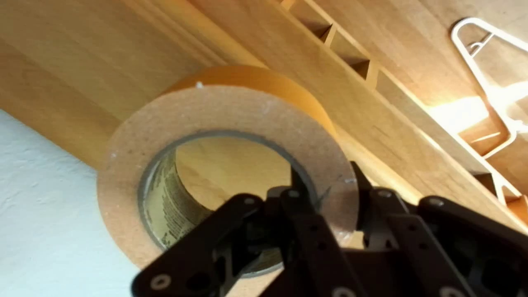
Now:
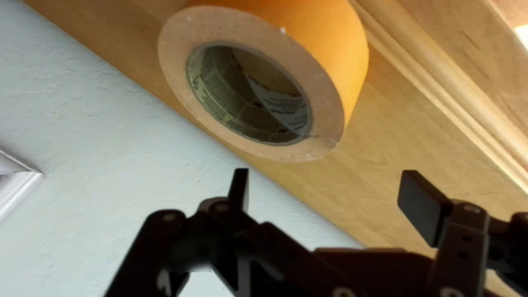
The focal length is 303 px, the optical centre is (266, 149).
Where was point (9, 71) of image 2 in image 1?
out of view
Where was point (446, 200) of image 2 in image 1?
on the gripper
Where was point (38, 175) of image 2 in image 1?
out of view
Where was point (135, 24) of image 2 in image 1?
[96, 120]
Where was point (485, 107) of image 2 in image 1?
[401, 186]
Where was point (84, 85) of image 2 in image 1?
[40, 174]
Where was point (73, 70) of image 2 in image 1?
[30, 160]
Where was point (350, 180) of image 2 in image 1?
hidden
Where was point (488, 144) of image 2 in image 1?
hidden
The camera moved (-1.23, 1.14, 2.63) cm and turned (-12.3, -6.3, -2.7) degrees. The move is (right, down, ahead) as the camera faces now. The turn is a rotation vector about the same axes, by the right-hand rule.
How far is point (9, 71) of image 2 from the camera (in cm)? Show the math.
Match in image 1: out of view, so can't triangulate
Depth: about 29.8 cm
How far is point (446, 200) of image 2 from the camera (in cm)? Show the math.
Match in image 1: it moves with the camera, so can't triangulate
Depth: about 12.7 cm
